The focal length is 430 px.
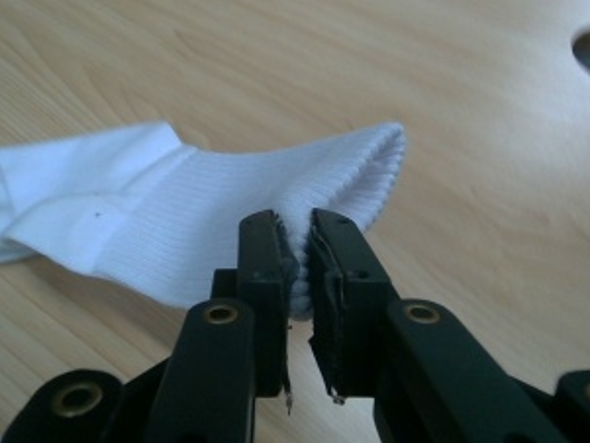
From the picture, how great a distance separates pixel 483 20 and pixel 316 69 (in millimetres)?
111

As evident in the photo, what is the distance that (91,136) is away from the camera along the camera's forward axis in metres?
0.210

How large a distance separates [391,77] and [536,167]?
88 mm

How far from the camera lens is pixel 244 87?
0.778ft

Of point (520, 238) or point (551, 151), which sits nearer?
point (520, 238)

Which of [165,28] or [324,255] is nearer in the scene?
[324,255]

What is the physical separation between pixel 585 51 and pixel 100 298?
0.295 m

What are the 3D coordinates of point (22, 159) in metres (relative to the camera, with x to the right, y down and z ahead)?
(-0.135, -0.031, 0.198)

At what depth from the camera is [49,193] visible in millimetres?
192

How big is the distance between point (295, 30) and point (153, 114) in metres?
0.102

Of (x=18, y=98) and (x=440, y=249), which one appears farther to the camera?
(x=18, y=98)

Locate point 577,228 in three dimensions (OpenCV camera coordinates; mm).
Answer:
(128, 3, 206)

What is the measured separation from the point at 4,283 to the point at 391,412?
180mm

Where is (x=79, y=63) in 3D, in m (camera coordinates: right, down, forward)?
(-0.128, -0.094, 0.242)

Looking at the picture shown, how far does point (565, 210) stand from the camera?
21.0 centimetres

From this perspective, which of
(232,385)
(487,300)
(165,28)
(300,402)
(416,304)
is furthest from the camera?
(165,28)

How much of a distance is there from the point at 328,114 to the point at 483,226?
0.094m

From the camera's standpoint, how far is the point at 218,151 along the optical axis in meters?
0.216

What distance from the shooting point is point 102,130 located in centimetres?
21.7

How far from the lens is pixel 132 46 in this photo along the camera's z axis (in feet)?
0.818

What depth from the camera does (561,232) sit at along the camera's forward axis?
0.672ft

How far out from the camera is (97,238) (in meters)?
0.168

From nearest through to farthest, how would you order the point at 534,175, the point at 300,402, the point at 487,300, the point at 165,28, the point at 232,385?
1. the point at 232,385
2. the point at 300,402
3. the point at 487,300
4. the point at 534,175
5. the point at 165,28
